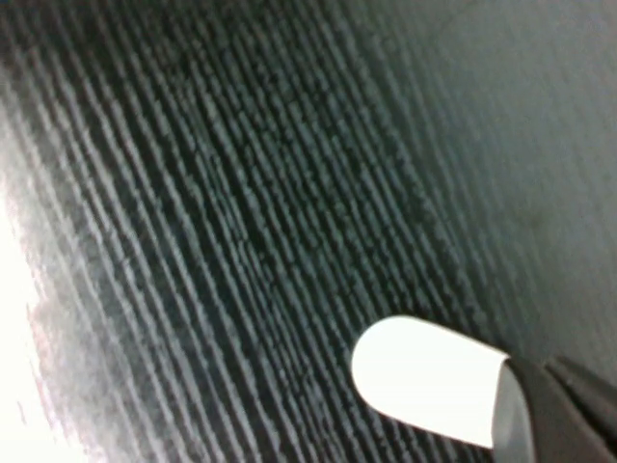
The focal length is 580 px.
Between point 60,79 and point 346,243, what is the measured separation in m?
0.08

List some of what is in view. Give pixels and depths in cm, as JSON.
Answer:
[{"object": "pale grey-blue knife", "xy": [430, 380], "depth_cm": 14.0}]

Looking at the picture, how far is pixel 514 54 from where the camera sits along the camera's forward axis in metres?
0.15

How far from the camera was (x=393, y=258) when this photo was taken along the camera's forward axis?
145 mm

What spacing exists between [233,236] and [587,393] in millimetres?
85

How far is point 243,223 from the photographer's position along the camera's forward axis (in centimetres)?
14.6

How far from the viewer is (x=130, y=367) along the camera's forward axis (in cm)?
14.3

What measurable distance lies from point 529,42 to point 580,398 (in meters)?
0.09

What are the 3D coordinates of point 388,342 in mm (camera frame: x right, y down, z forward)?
(20, 24, 140)

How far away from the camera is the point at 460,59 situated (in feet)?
0.49

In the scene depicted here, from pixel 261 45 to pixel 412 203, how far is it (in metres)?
0.05

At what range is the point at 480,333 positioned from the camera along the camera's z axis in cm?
14.3

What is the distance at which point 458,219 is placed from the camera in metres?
0.15

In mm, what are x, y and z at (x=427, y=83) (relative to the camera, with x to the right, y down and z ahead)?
(30, -40, 148)

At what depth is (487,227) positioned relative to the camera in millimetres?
145
